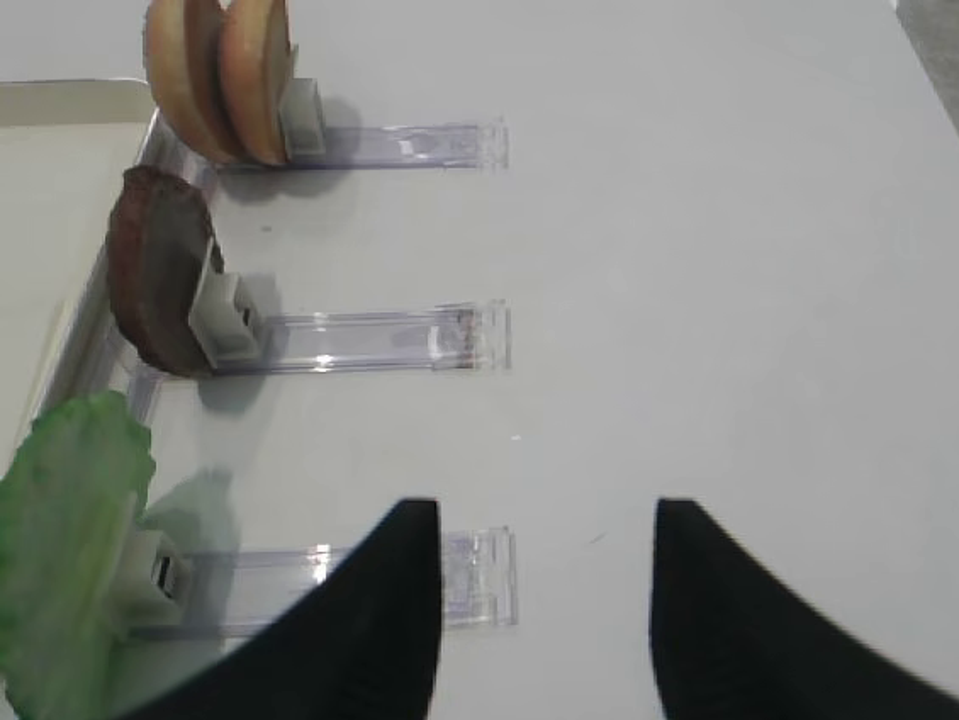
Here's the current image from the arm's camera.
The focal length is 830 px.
- How much do the fingers need to go left or right to get in line with the patty at pixel (155,281) in metres? Round it. Use signs: + is right.
= -0.15
- How far should the hand move laterally to line up with the lettuce leaf at pixel (68,544) in metres? Round it. Use signs: + is right.
= -0.15
- Along the gripper's forward direction, how far do the fingertips have left to the lettuce leaf at pixel (68,544) in metres? Round it.
= 0.12
